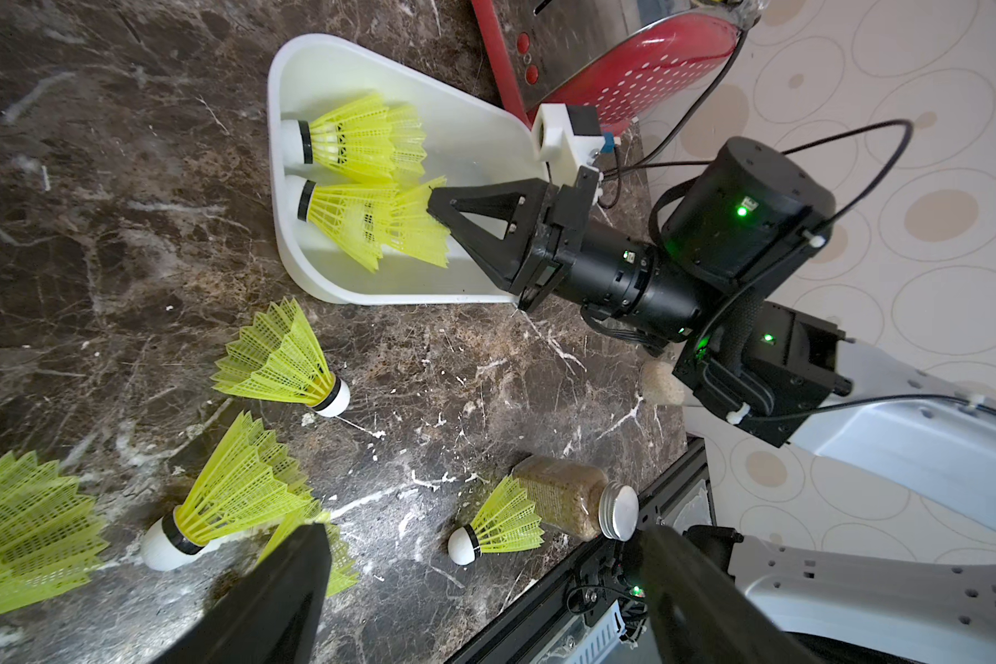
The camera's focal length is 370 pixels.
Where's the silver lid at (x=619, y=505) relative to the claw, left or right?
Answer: right
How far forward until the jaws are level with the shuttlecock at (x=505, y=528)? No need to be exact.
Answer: roughly 15 centimetres
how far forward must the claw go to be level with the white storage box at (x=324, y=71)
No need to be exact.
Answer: roughly 22 centimetres
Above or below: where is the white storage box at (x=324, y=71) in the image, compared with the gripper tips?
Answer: above
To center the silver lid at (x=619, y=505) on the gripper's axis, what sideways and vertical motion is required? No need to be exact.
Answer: 11 centimetres to the right, then 17 centimetres down
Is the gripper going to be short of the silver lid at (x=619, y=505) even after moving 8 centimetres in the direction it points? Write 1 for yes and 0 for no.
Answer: 1
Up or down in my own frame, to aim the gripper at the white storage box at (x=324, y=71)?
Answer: up
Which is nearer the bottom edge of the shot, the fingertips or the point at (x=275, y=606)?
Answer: the point at (x=275, y=606)
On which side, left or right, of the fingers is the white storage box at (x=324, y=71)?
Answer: left
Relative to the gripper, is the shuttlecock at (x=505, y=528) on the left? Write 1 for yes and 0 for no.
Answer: 0
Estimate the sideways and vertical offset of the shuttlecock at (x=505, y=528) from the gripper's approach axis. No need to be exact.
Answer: 2 centimetres to the right, then 20 centimetres down
